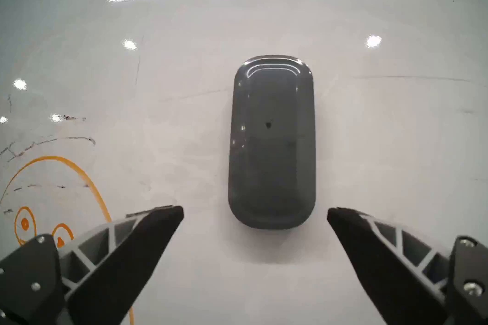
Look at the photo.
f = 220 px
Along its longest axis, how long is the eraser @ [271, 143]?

Approx. 0.125 metres.

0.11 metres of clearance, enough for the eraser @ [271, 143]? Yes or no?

Yes.

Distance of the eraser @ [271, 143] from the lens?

Approx. 0.150 metres.

